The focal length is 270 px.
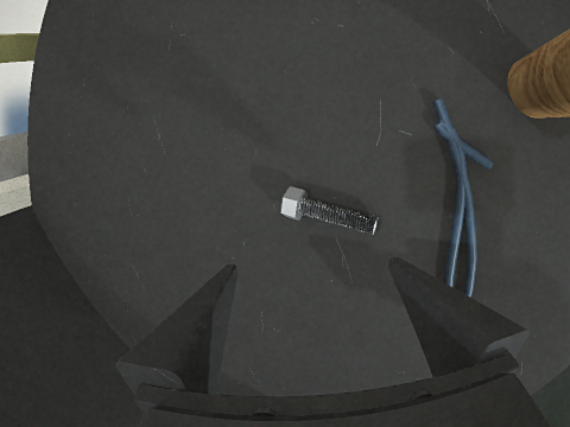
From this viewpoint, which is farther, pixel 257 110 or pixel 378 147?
pixel 257 110

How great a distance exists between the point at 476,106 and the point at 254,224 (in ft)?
0.576

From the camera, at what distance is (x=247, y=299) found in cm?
24.0

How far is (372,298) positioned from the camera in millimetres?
186

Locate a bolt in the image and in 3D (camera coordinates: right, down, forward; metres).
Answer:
[303, 205], at (0.012, -0.005, 0.171)

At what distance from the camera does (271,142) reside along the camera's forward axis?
0.606ft

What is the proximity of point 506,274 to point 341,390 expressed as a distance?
7.44 inches

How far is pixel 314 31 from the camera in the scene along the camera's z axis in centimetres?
14.8

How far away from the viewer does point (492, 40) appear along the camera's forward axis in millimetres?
103

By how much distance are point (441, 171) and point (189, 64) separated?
0.675 ft

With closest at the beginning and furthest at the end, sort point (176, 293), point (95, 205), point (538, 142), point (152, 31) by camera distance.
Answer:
point (538, 142)
point (152, 31)
point (176, 293)
point (95, 205)

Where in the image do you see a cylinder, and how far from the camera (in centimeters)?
[556,85], 6.0 centimeters

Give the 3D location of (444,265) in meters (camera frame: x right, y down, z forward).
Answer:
(0.105, 0.034, 0.156)

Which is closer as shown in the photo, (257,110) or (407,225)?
(407,225)

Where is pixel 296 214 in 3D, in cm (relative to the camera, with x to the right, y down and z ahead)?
(0.7, 0.0, 17.3)

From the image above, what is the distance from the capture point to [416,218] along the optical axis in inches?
6.17

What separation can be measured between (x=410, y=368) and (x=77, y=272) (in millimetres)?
619

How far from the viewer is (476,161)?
127 mm

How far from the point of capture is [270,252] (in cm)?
21.2
